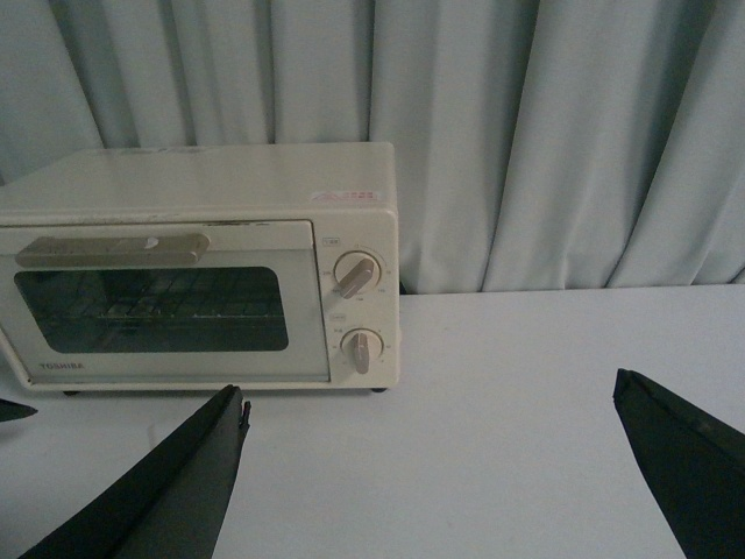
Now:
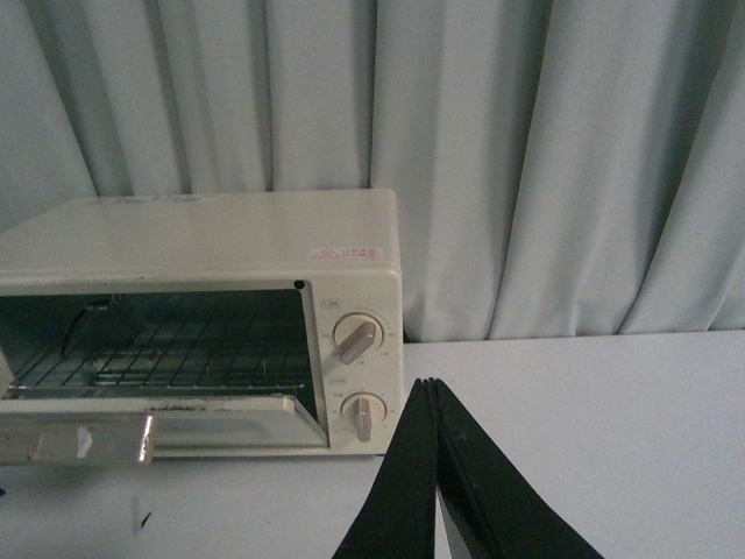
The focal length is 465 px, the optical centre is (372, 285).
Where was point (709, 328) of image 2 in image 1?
[692, 283]
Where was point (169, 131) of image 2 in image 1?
[174, 83]
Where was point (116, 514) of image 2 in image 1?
[134, 440]
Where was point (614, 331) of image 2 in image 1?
[602, 284]
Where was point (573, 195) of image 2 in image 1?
[564, 149]
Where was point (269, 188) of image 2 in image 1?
[271, 141]
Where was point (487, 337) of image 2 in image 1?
[480, 289]
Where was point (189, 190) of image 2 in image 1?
[194, 143]
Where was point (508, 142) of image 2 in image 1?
[502, 96]
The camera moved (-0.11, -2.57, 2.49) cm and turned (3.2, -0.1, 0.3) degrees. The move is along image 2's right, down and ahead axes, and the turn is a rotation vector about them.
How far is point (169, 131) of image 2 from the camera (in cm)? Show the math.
Same point in image 1: (174, 83)
Lens distortion: small
Without the rotation = (174, 83) rotated by (-3.2, 0.1, -0.3) degrees = (178, 114)
Disparity in y = 114 − 131 = -17 px
Pixels from centre = 114 − 285 = -171 px
Depth = (focal length × move down − pixels from centre × move ahead) ÷ disparity = (465 × (-2.57) − (-171) × 2.49) ÷ (-17) = (-1195.05 − (-425.79)) ÷ (-17) = -769.26 ÷ (-17) = 45.3 cm
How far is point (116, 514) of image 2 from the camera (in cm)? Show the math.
Same point in image 1: (134, 440)
Lens distortion: small
Without the rotation = (134, 440) rotated by (-3.2, 0.1, -0.3) degrees = (131, 471)
Disparity in y = 471 − 514 = -43 px
Pixels from centre = 471 − 285 = 186 px
Depth = (focal length × move down − pixels from centre × move ahead) ÷ disparity = (465 × (-2.57) − 186 × 2.49) ÷ (-43) = (-1195.05 − 463.14) ÷ (-43) = -1658.19 ÷ (-43) = 38.6 cm
